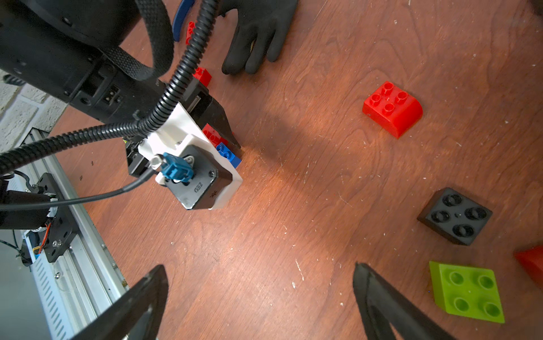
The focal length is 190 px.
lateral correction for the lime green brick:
right
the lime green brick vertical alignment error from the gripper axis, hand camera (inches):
down by 2.0
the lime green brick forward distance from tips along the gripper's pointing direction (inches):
0.9
